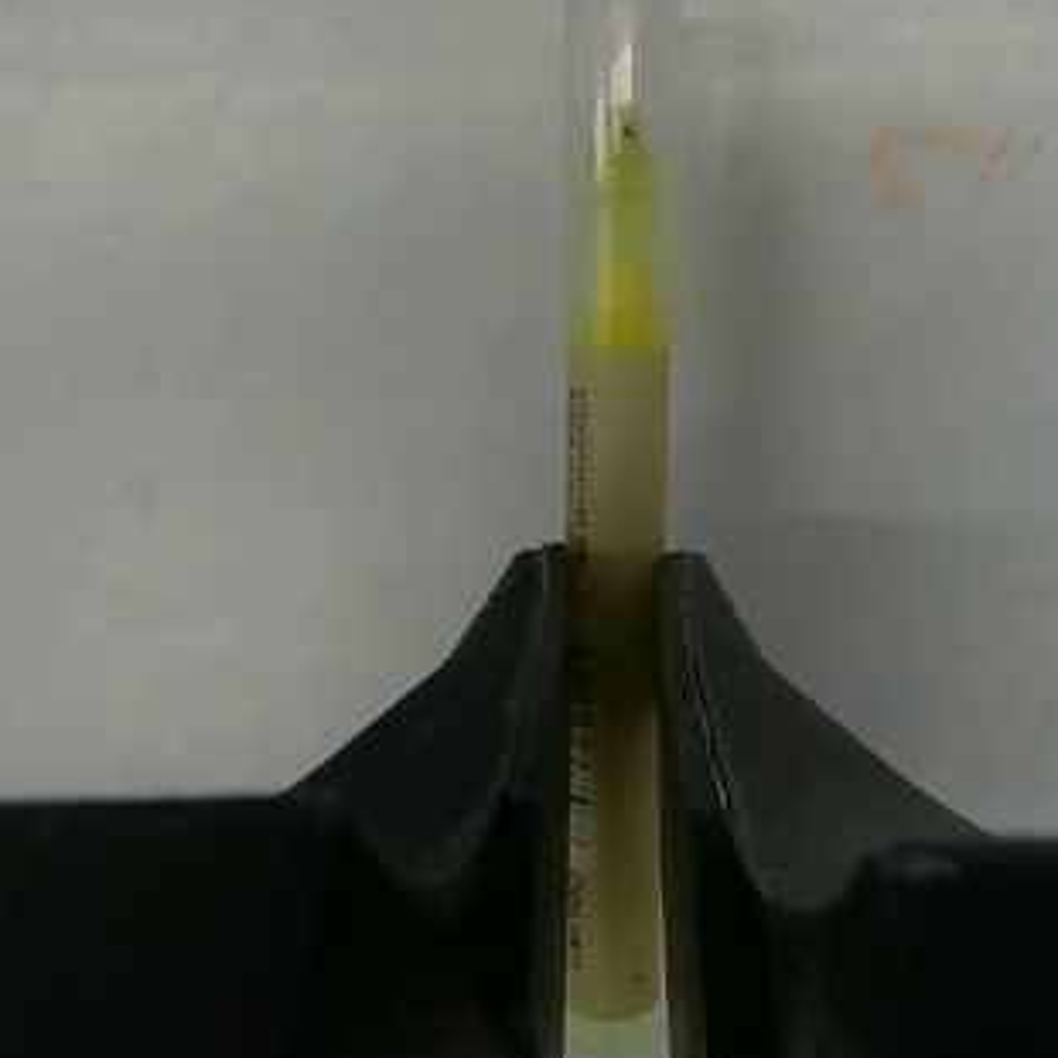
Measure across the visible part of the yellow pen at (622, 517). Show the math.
True size ≈ 1.0 cm
Opposite edges: (568, 517), (663, 517)
Size in the image = 663 − 568 = 95 px
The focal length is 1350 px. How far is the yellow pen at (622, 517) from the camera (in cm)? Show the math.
Distance = focal length × true size / size in the image = 1350 × 1.0 / 95 = 14.2 cm
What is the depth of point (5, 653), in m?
0.186
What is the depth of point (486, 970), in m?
0.046
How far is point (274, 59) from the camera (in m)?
0.170
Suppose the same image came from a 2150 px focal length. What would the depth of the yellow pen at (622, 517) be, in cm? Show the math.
Distance = focal length × true size / size in the image = 2150 × 1.0 / 95 = 22.6 cm
